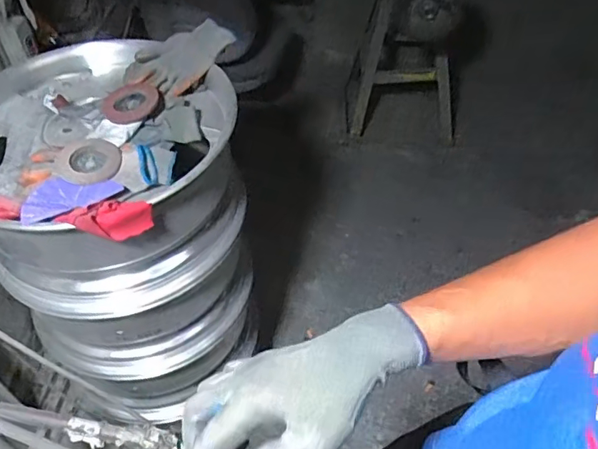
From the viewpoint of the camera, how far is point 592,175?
1776 mm

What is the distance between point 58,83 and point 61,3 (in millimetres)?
587

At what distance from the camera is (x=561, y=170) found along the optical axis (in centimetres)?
181.8

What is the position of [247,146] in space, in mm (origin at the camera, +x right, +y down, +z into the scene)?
(-219, -326, 2147)

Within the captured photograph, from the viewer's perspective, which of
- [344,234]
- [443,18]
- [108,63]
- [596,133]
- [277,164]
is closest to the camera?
[108,63]

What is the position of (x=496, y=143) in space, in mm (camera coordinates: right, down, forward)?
(674, -280, 1856)

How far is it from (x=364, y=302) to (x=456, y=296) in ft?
3.780

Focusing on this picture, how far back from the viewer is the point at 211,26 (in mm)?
906

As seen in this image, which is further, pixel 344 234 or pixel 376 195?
pixel 376 195

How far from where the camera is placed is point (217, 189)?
81.9 centimetres

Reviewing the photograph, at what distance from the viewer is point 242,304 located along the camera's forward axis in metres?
1.097

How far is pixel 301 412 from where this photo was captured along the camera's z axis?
1.172 feet

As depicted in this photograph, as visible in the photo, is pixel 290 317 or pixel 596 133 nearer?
pixel 290 317

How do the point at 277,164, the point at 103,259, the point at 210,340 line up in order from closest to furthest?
the point at 103,259
the point at 210,340
the point at 277,164

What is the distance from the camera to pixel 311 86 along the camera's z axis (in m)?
1.851

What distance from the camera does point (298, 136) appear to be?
2.116 metres

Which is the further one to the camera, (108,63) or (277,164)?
(277,164)

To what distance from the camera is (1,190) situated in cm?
74.0

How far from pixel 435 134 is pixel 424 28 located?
498 millimetres

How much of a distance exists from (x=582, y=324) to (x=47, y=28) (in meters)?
1.312

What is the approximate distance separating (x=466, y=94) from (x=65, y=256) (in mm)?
1510

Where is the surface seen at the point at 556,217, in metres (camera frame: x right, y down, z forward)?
(0.818, -0.022, 1.744)

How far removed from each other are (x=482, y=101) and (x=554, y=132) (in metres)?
0.256
